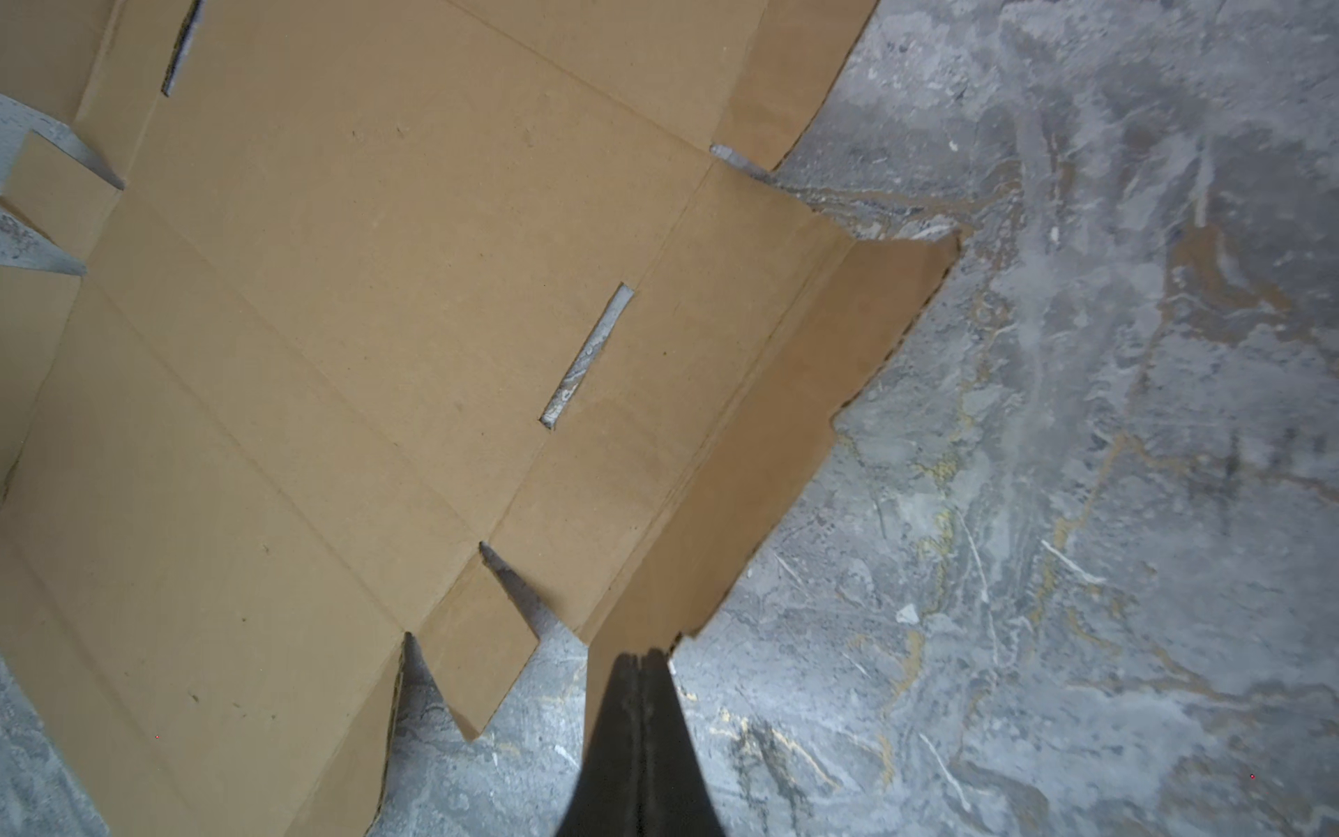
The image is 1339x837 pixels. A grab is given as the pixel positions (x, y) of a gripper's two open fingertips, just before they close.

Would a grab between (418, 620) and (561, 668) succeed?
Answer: No

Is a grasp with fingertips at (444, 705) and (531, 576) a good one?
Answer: Yes

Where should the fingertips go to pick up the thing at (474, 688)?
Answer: [[437, 727], [544, 555]]

